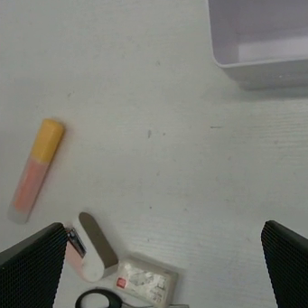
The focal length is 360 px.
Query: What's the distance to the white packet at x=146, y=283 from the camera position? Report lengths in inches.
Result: 12.4 inches
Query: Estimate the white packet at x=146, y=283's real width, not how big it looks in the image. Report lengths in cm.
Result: 3.3 centimetres
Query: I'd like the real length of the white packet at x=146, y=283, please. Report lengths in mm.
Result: 55 millimetres
